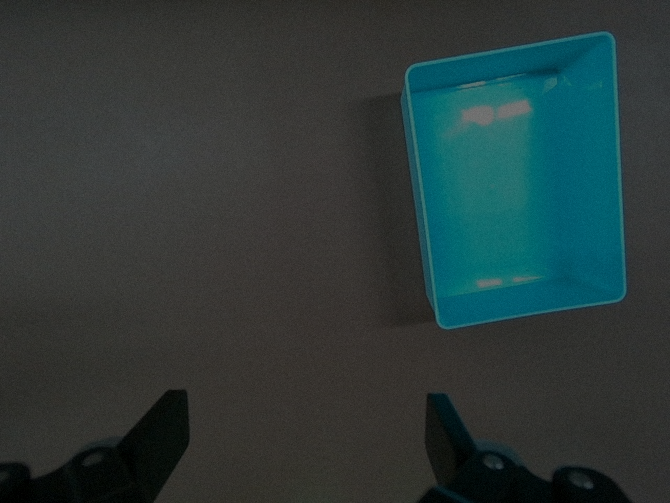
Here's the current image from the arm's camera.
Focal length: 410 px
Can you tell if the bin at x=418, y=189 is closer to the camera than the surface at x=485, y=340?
yes
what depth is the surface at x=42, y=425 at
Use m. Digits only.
0.64
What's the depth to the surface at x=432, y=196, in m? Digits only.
0.59
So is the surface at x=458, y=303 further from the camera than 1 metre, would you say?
no
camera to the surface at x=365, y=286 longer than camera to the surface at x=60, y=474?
yes
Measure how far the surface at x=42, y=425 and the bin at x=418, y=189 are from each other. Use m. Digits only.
0.69
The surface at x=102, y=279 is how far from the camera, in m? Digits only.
0.61
